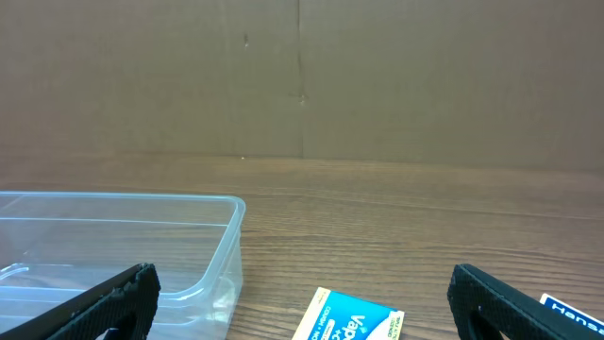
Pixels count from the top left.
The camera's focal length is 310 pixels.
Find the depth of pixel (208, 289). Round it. approximately 0.21m
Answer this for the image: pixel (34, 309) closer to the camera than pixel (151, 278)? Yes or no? no
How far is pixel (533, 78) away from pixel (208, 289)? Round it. approximately 0.59m
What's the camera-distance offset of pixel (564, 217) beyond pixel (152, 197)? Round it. approximately 0.10m
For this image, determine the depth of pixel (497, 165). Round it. approximately 0.58m
